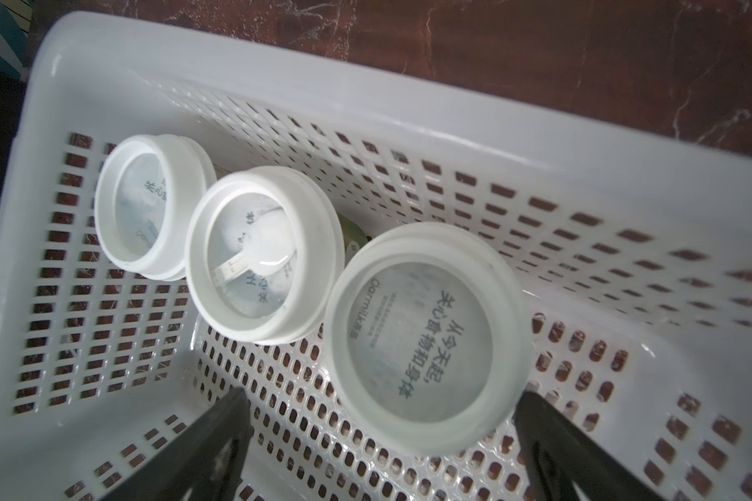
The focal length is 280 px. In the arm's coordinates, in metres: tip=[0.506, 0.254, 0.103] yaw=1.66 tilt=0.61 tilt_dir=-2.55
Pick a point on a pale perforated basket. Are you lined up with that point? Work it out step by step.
Pale perforated basket: pixel (289, 73)
Where the gripper would land if lowered straight down: (384, 402)
Error right in the picture ~ -0.021 m
Error up in the picture ~ 0.097 m
Picture right, in the arm's axes = (cos(yaw), sin(yaw)) = (cos(1.66), sin(1.66)) = (-0.089, 0.996)
Picture up, in the arm's axes = (-sin(yaw), cos(yaw)) = (-0.996, -0.089)
Move = error right * picture right + error up * picture up = -0.021 * (-0.089, 0.996) + 0.097 * (-0.996, -0.089) = (-0.095, -0.030) m
Target = tip + move = (0.506, 0.254) + (-0.095, -0.030) = (0.411, 0.224) m
Length of the move = sqrt((-0.095)**2 + (-0.030)**2) = 0.100 m
Lined up (within 0.02 m)? 0.100 >= 0.02, so no
